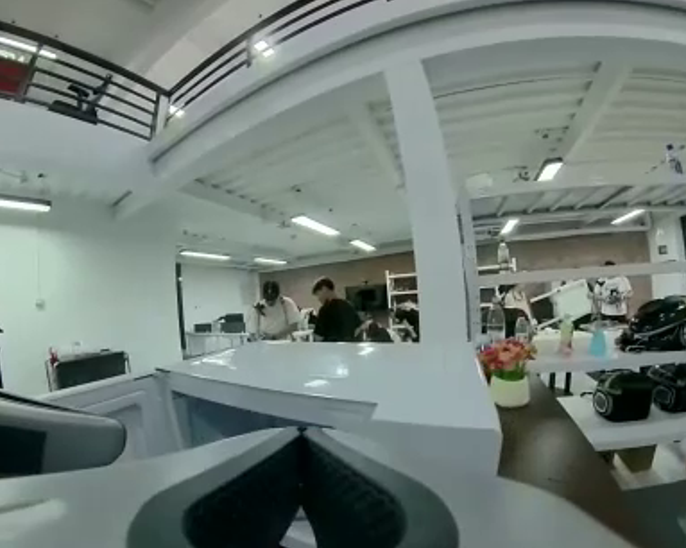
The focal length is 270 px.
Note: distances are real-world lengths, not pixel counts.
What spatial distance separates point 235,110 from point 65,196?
2.45 metres

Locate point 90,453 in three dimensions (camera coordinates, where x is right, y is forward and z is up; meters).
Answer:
(-0.113, 0.075, -0.081)

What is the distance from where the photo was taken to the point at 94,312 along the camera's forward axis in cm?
234.7

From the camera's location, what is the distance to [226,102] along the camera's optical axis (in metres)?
1.67

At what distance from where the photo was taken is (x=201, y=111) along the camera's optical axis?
1.75 m

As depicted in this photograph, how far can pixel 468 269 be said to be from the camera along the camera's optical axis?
1.20 metres

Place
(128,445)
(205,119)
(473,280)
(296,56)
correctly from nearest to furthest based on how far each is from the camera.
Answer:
(128,445) < (473,280) < (296,56) < (205,119)

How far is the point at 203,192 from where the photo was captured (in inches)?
109.35

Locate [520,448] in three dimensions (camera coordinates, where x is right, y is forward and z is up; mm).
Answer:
(384, 456, -350)

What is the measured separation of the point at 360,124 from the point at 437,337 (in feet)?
5.21

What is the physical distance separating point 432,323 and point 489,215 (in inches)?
36.80

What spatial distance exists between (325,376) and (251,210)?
140.83 inches

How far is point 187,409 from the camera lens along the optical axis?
346 mm

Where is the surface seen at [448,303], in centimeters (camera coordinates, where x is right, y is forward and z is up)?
(46.9, 117.2, -12.4)

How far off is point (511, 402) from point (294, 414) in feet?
2.28

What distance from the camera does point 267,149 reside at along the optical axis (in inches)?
94.16

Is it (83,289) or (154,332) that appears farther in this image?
(154,332)

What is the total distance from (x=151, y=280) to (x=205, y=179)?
5.313 feet

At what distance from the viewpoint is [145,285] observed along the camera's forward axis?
10.039ft

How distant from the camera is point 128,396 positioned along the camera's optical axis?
266mm

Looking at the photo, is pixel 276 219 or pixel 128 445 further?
pixel 276 219

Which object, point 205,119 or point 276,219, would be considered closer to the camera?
point 205,119

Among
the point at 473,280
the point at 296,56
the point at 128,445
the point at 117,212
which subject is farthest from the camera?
the point at 117,212
